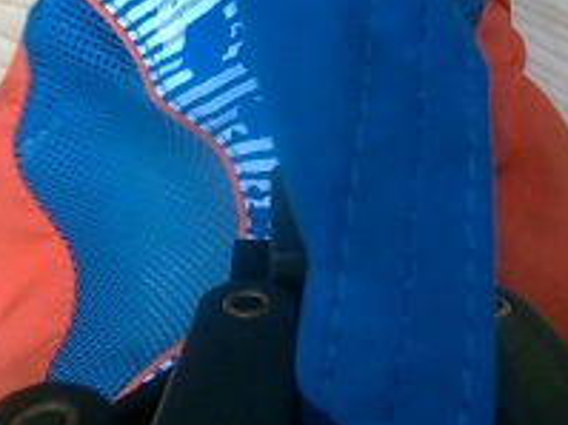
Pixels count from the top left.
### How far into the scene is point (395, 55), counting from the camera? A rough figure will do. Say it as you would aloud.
Three inches.

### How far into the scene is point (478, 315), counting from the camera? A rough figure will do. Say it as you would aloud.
Three inches.

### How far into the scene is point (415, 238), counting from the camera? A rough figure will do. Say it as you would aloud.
Three inches.

